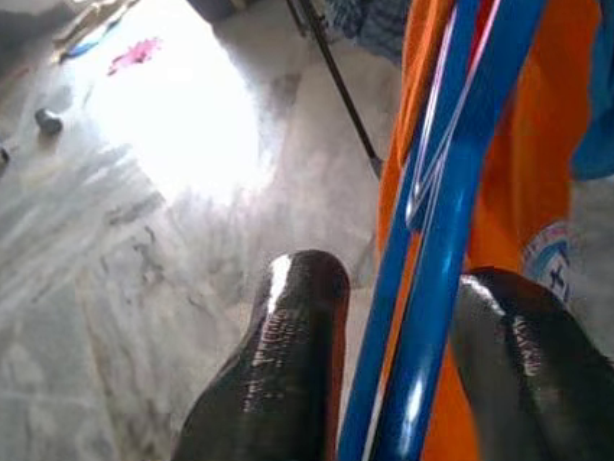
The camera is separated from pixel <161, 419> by 1094 mm.
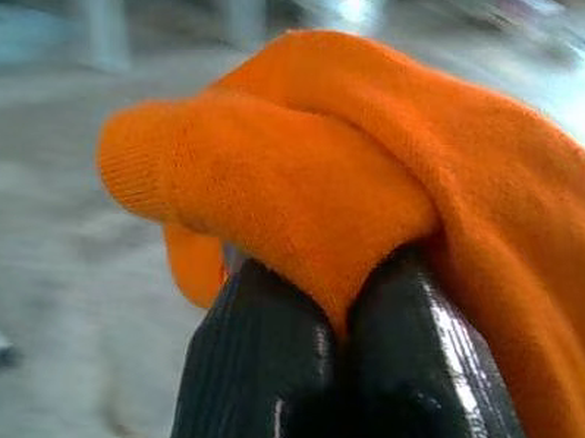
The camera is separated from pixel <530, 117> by 99 mm.
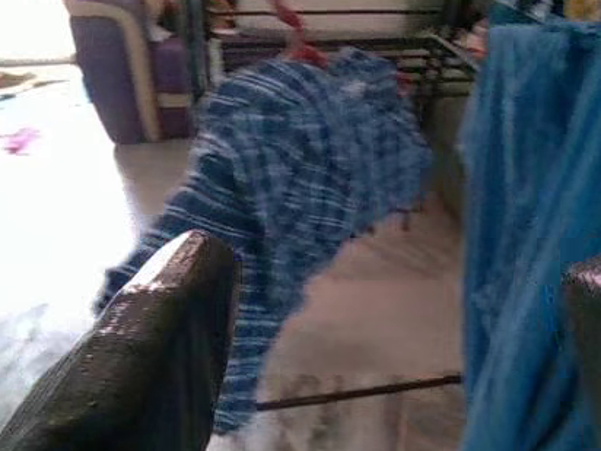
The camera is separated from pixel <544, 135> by 508 mm.
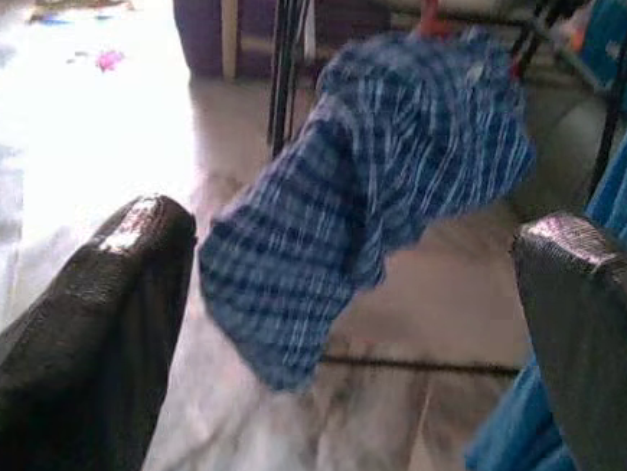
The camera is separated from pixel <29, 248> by 1215 mm.
